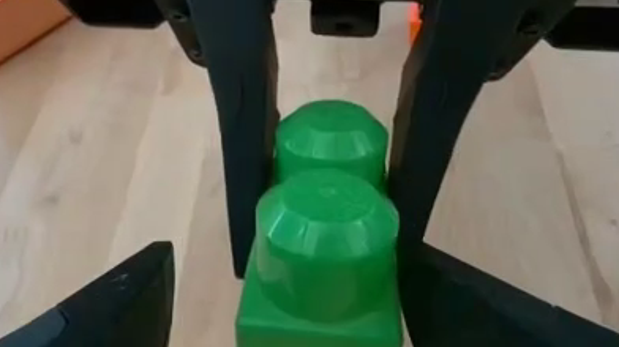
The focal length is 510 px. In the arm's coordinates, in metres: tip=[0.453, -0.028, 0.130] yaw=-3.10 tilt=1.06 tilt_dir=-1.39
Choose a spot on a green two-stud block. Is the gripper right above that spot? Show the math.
Green two-stud block: pixel (321, 267)
Where the gripper would land: (285, 274)
Offset right in the picture ~ 0.009 m
Offset up in the picture ~ -0.010 m
Picture right, in the arm's axes = (cos(yaw), sin(yaw)) = (cos(-3.10), sin(-3.10)) = (-0.999, -0.042)
Picture up, in the arm's axes = (-sin(yaw), cos(yaw)) = (0.042, -0.999)
Move = offset right * picture right + offset up * picture up = 0.009 * (-0.999, -0.042) + (-0.010) * (0.042, -0.999) = (-0.009, 0.010) m
Goal = tip + move = (0.453, -0.028) + (-0.009, 0.010) = (0.444, -0.018) m
Distance to move = sqrt((-0.009)**2 + 0.010**2) = 0.013 m
Lined up (within 0.02 m)? 0.013 < 0.02, so yes
